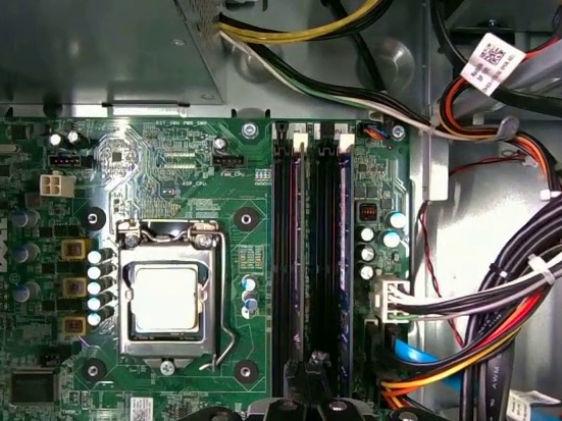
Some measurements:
How far off is the processor socket @ (165, 302) from whoever took this picture? Give it in metres. Round it. Just the number.
0.19
Can you estimate how far the surface at (113, 163) is from the green board @ (36, 174)? Give it in metres. Round it. Just the number.
0.04
So is the surface at (533, 338) further from the camera than 0.1 m, would you say?
Yes.
Checking: how far is the green board @ (36, 174) from my camera right now? Give it in metres. Round it. Just the number.
0.20
Is the surface at (106, 123) nearer to the camera than the surface at (168, 48), or the other way round?
surface at (168, 48)
Report the depth value at the surface at (113, 163). Give it in metres. Round it. Just the number.
0.20
farther from camera: the surface at (322, 405) than the surface at (101, 341)?
No.
From where this photo was taken, how far away is the surface at (99, 182)? Give it in metres. Round it. Just the number.
0.20
